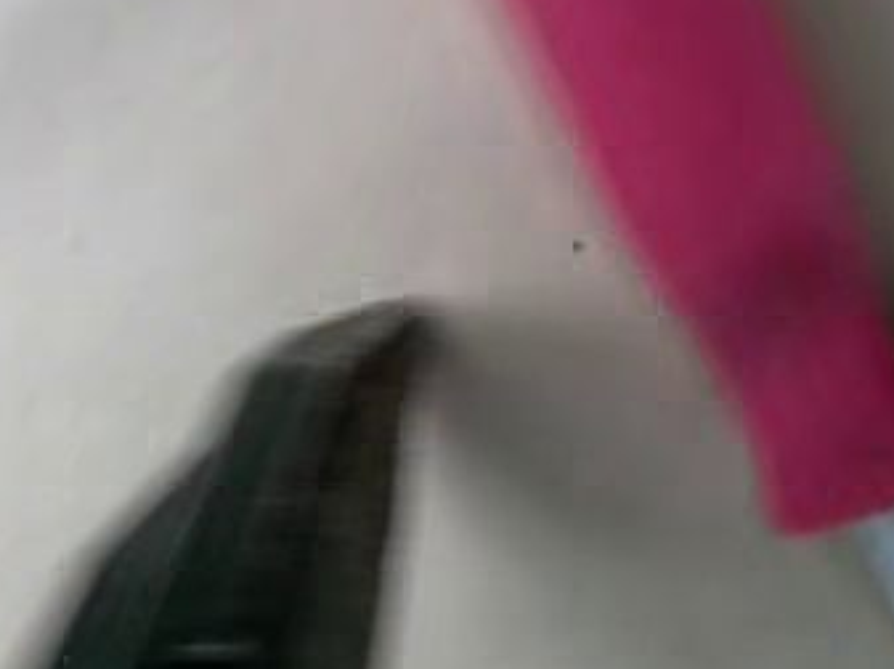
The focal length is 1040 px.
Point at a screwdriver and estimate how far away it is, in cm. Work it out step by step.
Pixel: (624, 91)
Edges: (663, 296), (855, 198)
Apparent span = sqrt((855 - 663)^2 + (296 - 198)^2) = 216 px
Actual span ≈ 1.9 cm
Distance from the camera = focal length * actual span / apparent span = 1040 * 1.9 / 216 = 9.1 cm
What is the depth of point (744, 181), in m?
0.087
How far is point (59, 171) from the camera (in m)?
0.099
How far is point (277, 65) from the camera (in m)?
0.095
